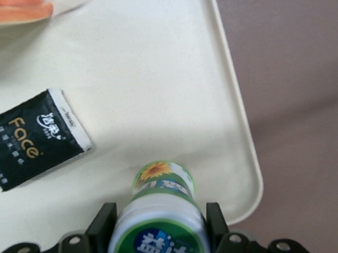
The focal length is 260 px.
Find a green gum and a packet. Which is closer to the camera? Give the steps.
Green gum: at (159, 231), depth ≈ 12.8 cm
Packet: at (27, 139), depth ≈ 18.9 cm
Depths: 12.8 < 18.9
Answer: green gum
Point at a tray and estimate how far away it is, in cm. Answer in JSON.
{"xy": [163, 63], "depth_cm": 21.1}
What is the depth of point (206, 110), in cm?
21.8
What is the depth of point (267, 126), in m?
0.224
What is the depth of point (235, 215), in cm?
23.1
